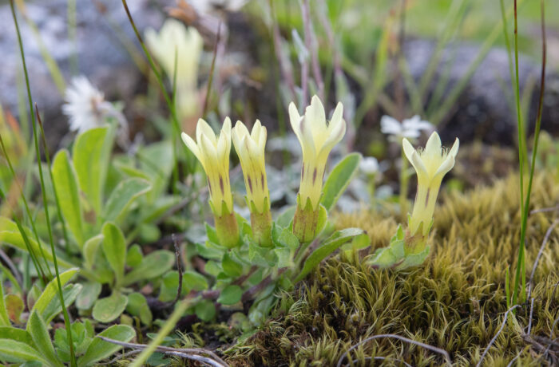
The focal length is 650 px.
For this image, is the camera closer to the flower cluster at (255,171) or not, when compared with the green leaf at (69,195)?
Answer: Yes.
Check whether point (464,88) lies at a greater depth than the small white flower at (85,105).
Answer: Yes.
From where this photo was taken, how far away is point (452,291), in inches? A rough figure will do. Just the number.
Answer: 7
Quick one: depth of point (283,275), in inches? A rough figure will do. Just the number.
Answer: 7
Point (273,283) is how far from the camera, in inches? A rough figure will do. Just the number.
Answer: 7
